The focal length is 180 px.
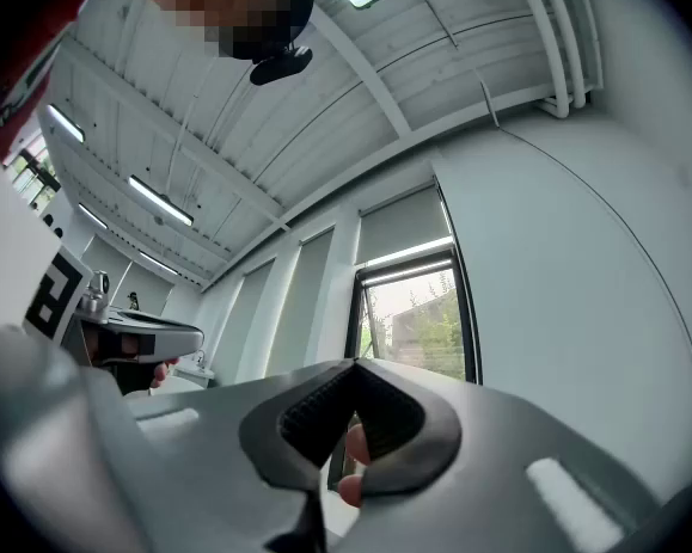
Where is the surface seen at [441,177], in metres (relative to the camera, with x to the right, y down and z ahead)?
(0.567, -0.593, 0.913)

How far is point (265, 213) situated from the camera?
1925mm

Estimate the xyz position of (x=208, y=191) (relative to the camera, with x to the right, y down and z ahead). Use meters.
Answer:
(-1.808, -1.088, 1.925)

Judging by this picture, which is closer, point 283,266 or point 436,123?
point 436,123

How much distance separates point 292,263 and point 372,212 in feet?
3.37

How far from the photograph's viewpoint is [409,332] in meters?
1.16

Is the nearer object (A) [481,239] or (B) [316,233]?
(A) [481,239]

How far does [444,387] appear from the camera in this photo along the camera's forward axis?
2.71 inches

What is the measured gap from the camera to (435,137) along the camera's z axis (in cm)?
112.8

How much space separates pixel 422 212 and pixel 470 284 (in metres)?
0.76

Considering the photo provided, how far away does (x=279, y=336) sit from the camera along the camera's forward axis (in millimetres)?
1571

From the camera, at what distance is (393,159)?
136.3 centimetres

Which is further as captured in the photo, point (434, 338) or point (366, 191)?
point (366, 191)

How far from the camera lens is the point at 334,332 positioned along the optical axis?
103.6cm

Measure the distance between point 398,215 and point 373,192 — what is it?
309mm

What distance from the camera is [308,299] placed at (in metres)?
1.53

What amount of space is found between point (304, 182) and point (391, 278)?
1.33m

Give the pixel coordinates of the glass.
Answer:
(418, 321)
